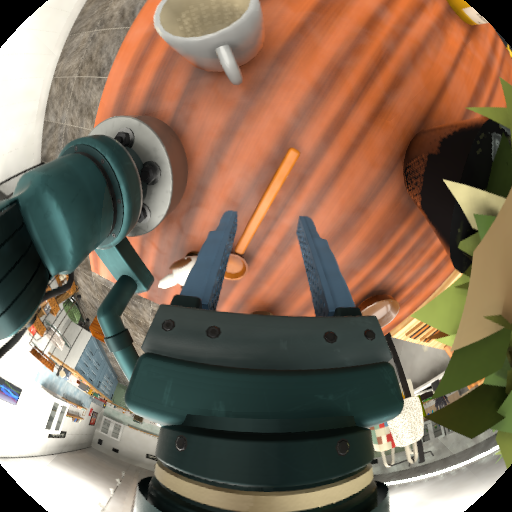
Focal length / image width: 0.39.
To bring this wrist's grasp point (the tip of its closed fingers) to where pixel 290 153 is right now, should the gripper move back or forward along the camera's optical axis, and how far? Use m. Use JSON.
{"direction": "forward", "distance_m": 0.023}

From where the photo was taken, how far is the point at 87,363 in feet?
7.108

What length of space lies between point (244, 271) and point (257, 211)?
92 millimetres

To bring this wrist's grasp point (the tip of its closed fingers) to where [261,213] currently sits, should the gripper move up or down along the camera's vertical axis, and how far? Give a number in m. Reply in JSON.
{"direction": "up", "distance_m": 0.021}

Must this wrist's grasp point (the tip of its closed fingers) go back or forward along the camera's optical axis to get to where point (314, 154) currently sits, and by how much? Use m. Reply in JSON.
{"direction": "forward", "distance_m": 0.031}

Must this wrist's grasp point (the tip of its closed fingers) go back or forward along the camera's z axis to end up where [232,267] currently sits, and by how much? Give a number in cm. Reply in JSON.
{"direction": "forward", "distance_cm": 12.2}

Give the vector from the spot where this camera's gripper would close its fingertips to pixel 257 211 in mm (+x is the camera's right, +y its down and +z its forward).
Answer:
(-8, -24, 64)

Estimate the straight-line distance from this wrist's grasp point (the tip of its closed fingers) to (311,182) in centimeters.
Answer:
9.4

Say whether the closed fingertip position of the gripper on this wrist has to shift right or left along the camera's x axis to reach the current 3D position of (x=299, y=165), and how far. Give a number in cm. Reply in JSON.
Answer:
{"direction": "right", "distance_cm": 3.9}

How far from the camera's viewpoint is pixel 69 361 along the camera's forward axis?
1.757 meters

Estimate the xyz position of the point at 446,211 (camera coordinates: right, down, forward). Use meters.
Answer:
(0.161, -0.038, 0.110)

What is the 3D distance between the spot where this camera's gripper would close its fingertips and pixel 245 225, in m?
0.091

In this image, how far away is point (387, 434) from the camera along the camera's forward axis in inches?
36.20

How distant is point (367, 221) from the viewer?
239 mm

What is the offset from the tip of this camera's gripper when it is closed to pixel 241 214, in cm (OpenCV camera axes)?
(-2.8, -2.3, 7.9)

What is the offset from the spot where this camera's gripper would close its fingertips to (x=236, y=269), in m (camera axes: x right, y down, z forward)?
(-0.038, 0.048, 0.123)

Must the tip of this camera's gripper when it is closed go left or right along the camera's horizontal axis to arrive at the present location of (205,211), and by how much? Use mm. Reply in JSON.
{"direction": "left", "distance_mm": 74}

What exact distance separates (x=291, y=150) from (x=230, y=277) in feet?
0.625

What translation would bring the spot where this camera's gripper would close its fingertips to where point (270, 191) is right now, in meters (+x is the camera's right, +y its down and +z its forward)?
(0.006, -0.044, 0.049)
